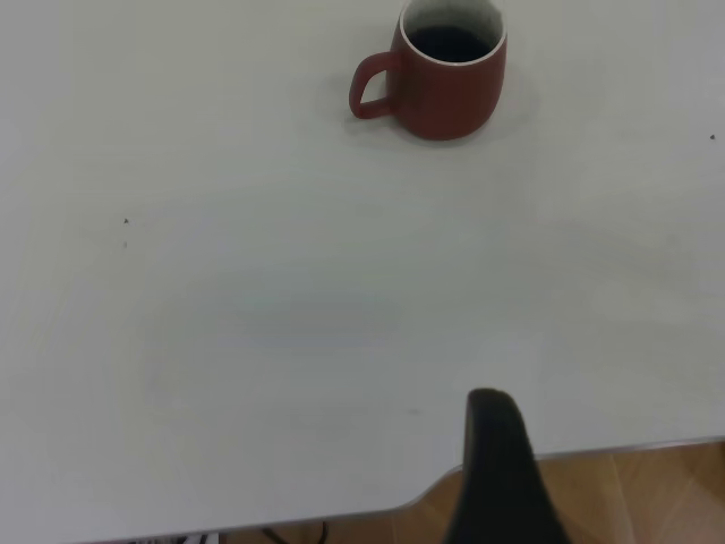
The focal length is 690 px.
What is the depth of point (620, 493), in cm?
116.2
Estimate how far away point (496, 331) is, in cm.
49.9
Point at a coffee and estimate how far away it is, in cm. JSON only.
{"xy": [449, 44], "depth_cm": 56.8}
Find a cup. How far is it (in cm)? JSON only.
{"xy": [444, 93], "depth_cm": 51.6}
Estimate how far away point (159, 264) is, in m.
0.522
